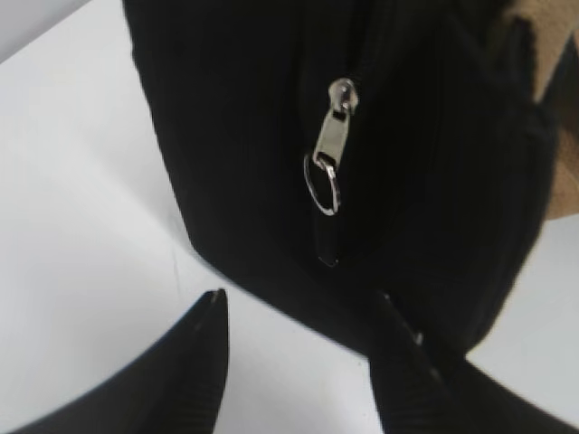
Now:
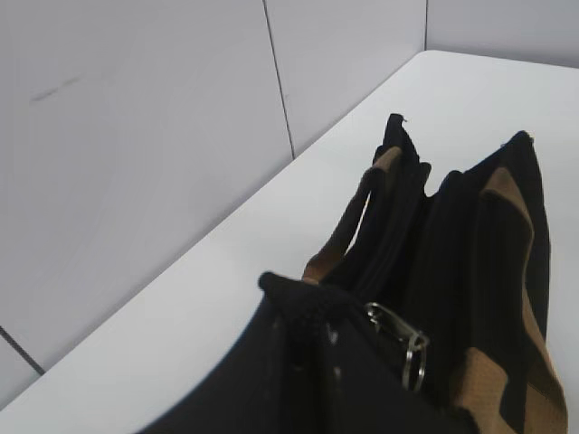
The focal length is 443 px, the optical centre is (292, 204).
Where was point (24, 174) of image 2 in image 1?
out of view
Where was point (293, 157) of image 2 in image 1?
out of view
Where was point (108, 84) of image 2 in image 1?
out of view
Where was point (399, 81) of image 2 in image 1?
out of view
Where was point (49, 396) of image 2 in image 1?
out of view
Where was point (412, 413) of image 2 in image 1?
on the gripper
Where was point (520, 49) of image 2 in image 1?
out of view
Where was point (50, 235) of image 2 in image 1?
out of view
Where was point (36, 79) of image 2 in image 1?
out of view
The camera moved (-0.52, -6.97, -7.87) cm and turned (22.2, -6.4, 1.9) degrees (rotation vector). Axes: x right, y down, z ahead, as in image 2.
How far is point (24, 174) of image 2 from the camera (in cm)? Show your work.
Same point in image 1: out of view, so can't triangulate
Depth ≈ 34.9 cm
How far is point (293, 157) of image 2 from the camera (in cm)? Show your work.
Same point in image 1: out of view, so can't triangulate
Depth ≈ 59.1 cm
